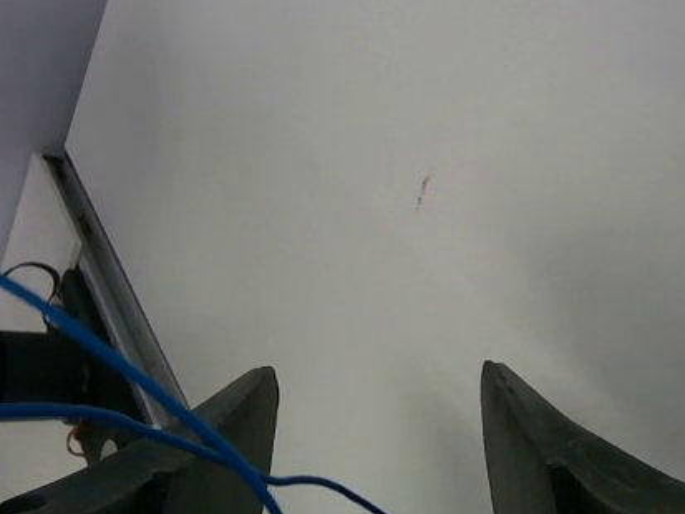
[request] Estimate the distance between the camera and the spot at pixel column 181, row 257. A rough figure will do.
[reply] The estimated depth of the spot at pixel column 181, row 257 from the camera is 407 mm.
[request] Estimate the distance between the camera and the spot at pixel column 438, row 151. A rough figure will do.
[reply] The estimated depth of the spot at pixel column 438, row 151 from the camera is 246 mm.
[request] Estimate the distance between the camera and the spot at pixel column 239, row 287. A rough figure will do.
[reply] The estimated depth of the spot at pixel column 239, row 287 from the camera is 348 mm.
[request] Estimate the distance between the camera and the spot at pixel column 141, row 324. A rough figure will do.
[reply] The estimated depth of the spot at pixel column 141, row 324 from the camera is 440 mm.
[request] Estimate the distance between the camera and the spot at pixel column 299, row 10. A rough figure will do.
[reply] The estimated depth of the spot at pixel column 299, row 10 from the camera is 336 mm.
